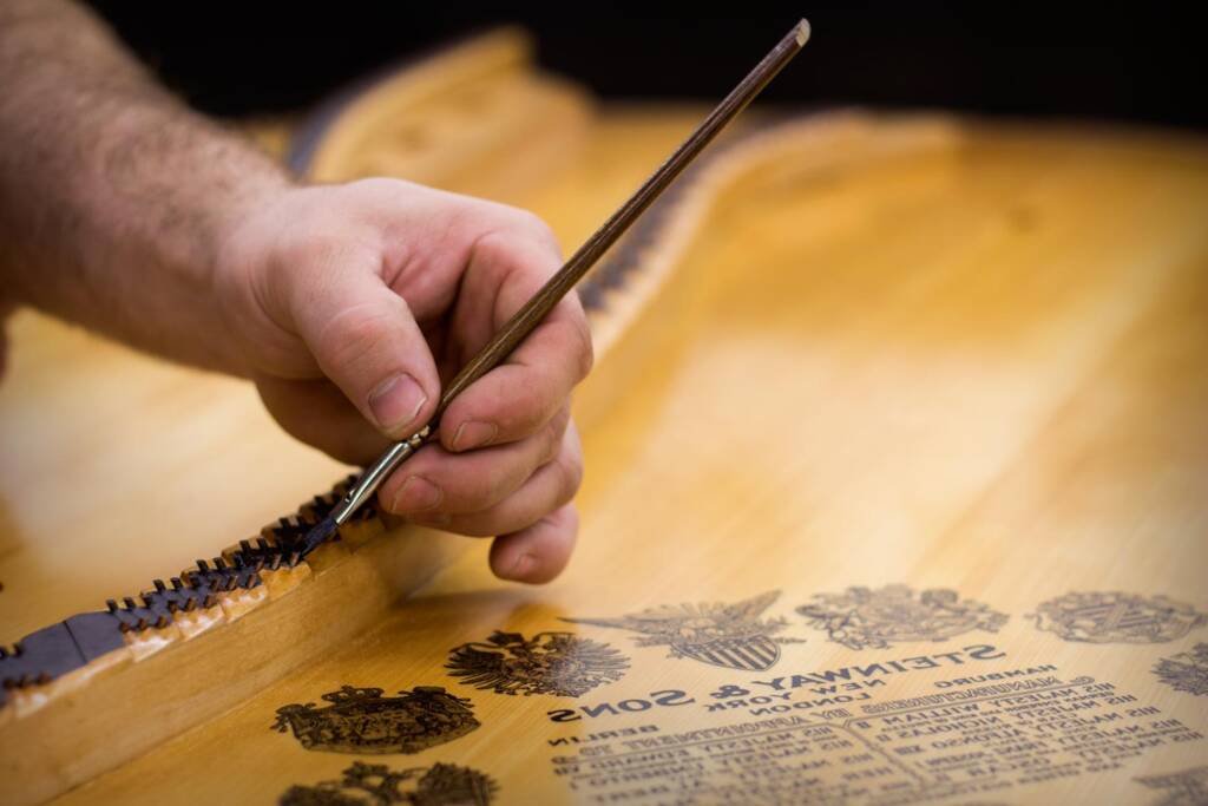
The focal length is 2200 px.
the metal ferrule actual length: 3.8 centimetres
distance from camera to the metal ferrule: 61.3 centimetres
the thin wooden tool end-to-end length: 19.8 centimetres
